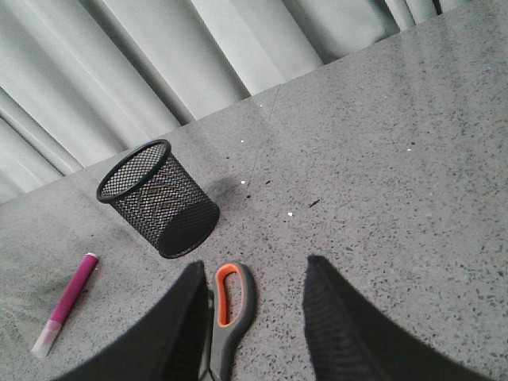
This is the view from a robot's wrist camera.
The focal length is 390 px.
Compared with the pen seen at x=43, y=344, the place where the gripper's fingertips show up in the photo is higher.
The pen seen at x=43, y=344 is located 39.5 cm from the end effector's fingertips.
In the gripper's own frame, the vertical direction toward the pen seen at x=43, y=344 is down.
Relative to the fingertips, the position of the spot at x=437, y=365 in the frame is lower.
